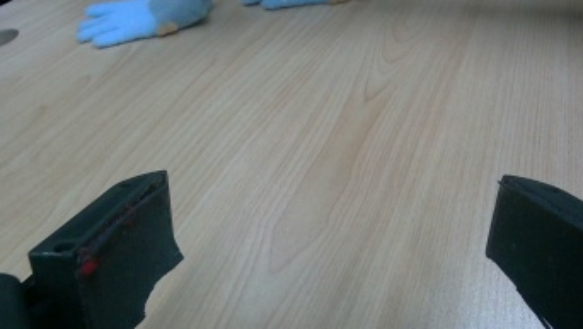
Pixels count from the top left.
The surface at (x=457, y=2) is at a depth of 31.6 centimetres.
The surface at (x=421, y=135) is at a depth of 20.5 centimetres.
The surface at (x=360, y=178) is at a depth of 18.9 centimetres.
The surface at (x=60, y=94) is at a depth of 28.6 centimetres.
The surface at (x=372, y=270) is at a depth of 15.2 centimetres.
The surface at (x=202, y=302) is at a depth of 15.0 centimetres.
